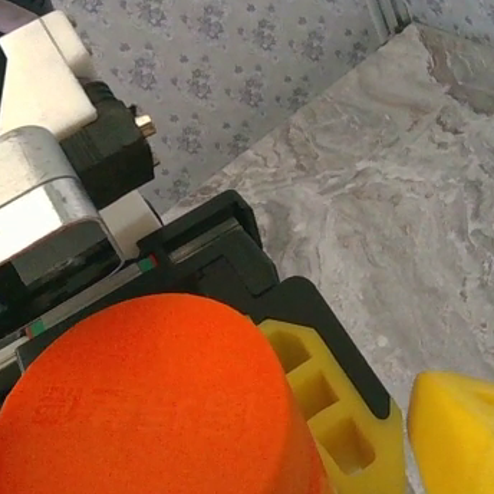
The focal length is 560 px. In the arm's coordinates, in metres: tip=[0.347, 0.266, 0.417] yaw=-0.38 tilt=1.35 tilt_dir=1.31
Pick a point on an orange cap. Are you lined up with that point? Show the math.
Orange cap: pixel (157, 422)
Where the gripper would land if it went straight down: (186, 402)
Error right in the picture ≈ 0.002 m
Error up in the picture ≈ -0.010 m
Picture right, in the arm's axes = (cos(yaw), sin(yaw)) = (cos(-0.38), sin(-0.38)) = (0.929, -0.371)
Picture up, in the arm's axes = (-sin(yaw), cos(yaw)) = (0.371, 0.929)
Move = error right × picture right + error up × picture up = 0.002 × (0.929, -0.371) + (-0.010) × (0.371, 0.929) = (-0.002, -0.010) m
Target = tip + move = (0.347, 0.266) + (-0.002, -0.010) = (0.345, 0.256) m
Distance to move = √((-0.002)² + (-0.010)²) = 0.010 m
Lined up (within 0.02 m)? 0.010 < 0.02, so yes
